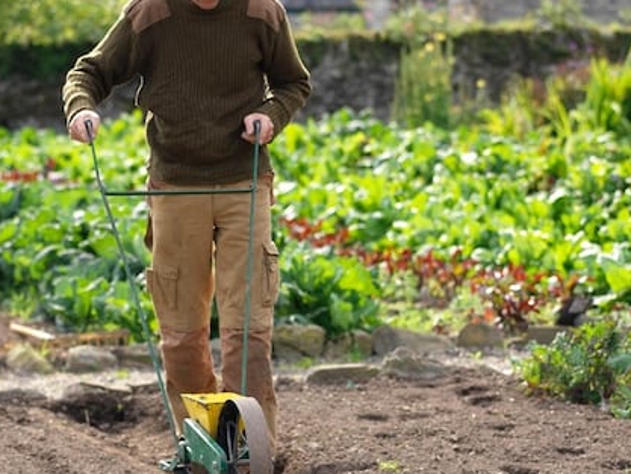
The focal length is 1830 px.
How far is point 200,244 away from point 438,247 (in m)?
4.90

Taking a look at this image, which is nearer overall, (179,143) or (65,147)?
(179,143)

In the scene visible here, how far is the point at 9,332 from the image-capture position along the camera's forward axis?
1014cm

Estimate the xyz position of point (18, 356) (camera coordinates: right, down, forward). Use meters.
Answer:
(-1.48, 0.60, 9.06)

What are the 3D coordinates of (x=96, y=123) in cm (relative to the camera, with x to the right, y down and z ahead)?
(-73, -38, 606)

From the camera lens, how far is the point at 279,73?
632cm

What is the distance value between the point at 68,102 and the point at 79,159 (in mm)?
9278

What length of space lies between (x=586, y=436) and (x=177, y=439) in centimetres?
156

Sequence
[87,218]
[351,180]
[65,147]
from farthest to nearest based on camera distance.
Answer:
[65,147] → [351,180] → [87,218]

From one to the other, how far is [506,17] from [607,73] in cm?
1425

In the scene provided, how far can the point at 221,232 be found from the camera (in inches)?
250

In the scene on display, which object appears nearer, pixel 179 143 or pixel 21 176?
pixel 179 143

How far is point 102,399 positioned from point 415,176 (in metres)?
6.52

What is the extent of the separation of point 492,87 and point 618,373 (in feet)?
52.1

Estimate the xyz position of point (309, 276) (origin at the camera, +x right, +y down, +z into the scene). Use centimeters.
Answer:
(-3, 20, 944)

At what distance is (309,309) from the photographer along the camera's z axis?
31.0 feet

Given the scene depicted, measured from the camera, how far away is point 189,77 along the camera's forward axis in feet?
20.3

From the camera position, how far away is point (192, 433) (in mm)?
6023

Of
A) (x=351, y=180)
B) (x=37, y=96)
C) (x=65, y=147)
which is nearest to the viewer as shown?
(x=351, y=180)

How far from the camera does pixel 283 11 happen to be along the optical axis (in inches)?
251

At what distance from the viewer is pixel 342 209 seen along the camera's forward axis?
40.0 ft

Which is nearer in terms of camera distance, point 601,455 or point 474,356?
point 601,455

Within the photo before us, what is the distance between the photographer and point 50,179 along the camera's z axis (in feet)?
48.5
